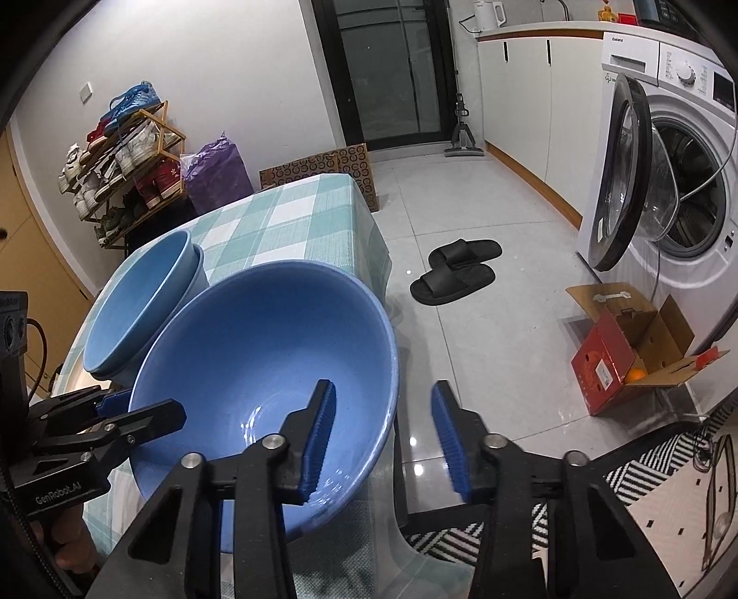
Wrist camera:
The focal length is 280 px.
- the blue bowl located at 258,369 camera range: 19.3cm
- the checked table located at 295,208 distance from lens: 43.0cm
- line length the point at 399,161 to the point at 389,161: 8.5cm
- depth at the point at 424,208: 121.5cm
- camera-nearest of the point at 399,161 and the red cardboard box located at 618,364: the red cardboard box located at 618,364
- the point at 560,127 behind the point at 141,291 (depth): 55.1cm
